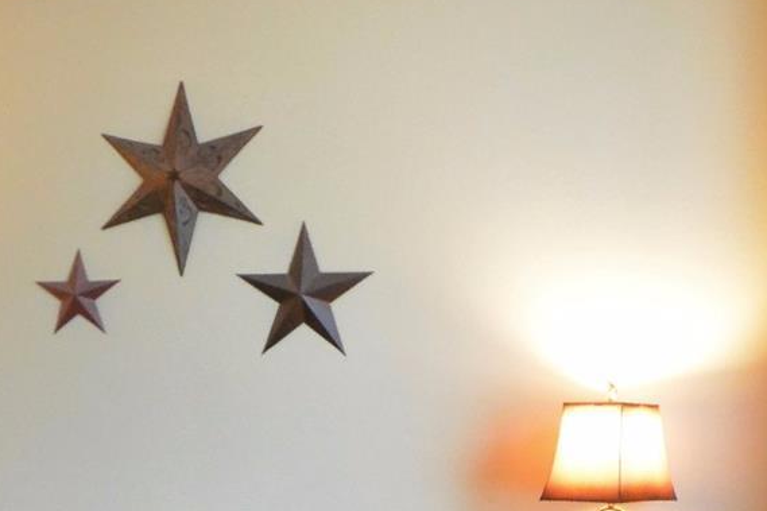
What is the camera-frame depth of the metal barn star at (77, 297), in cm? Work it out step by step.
Opposite edges: (35, 283), (118, 283)
Physical span across the view ~ 27.7 cm
Span in pixels = 118 - 35 = 83 px
Focal length ~ 1520 px
Depth = focal length * physical span / span in pixels = 1520 * 27.7 / 83 = 507.3 cm
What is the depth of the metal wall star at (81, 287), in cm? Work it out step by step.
Opposite edges: (36, 283), (118, 283)
Physical span across the view ~ 27.6 cm
Span in pixels = 118 - 36 = 82 px
Depth = focal length * physical span / span in pixels = 1520 * 27.6 / 82 = 511.6 cm
